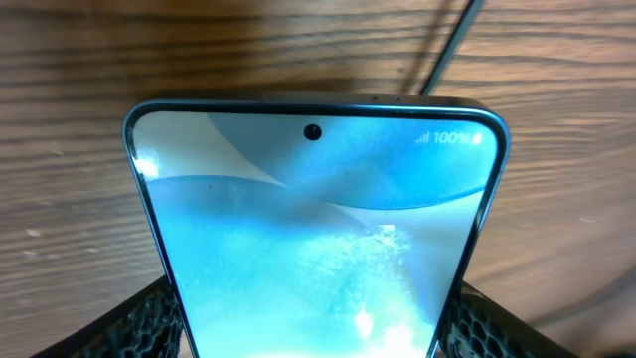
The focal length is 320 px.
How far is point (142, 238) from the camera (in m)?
0.130
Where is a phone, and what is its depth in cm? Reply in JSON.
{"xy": [316, 192], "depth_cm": 6.9}
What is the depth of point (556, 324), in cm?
28.1
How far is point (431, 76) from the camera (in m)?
0.120
